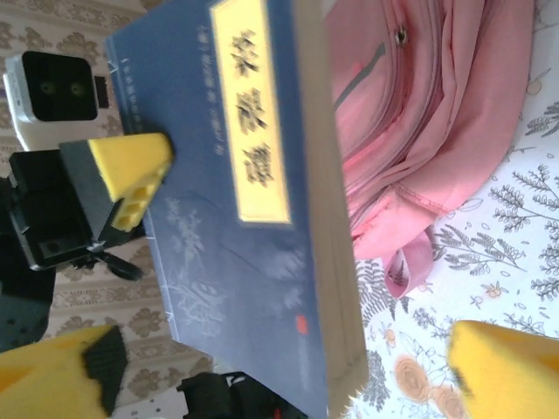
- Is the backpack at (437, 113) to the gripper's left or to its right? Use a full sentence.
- To reach the backpack at (437, 113), the hand has to go right.
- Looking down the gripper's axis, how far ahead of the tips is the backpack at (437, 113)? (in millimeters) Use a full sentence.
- For the fingertips to be even with the backpack at (437, 113), the arm must advance 171 millimeters.
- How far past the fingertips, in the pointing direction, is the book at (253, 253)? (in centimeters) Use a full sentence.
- The gripper's remaining advance to be level with the book at (253, 253) is 5.9 centimeters.
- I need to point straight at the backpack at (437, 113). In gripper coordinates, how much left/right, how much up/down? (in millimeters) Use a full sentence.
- In the gripper's own frame, pointing the fingers straight at the backpack at (437, 113) calls for a shift of 108 millimeters to the right and 32 millimeters up.
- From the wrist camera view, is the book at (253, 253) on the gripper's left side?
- yes
